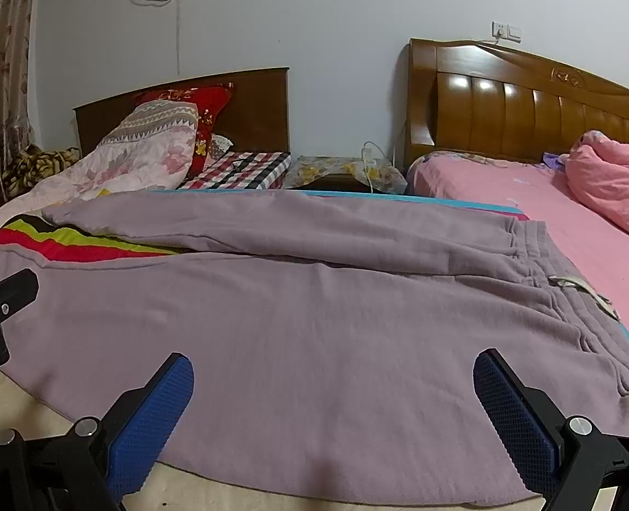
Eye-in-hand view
Report the depth value at the surface at x=522, y=200. (in inches) Answer in JSON.
Answer:
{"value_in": 35.5}
between the surface at x=207, y=118 and the surface at x=167, y=330 which is further from camera
Answer in JSON.
Answer:
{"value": "surface at x=207, y=118"}
I need to know which is nearer the camera, the surface at x=277, y=239 or the surface at x=539, y=126. Answer in JSON.
Answer:
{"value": "surface at x=277, y=239"}
